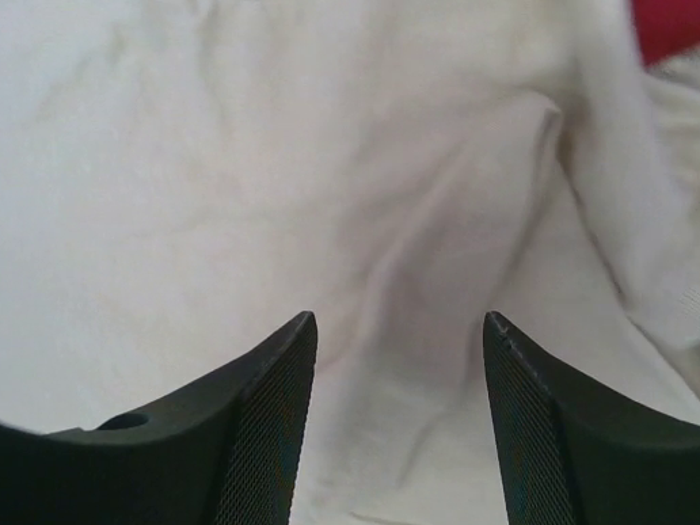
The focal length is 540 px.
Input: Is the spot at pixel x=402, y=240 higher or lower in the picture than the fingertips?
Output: Higher.
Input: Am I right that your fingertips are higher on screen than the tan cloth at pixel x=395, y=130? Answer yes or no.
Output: No.
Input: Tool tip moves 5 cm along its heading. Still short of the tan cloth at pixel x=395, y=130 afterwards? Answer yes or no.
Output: Yes.
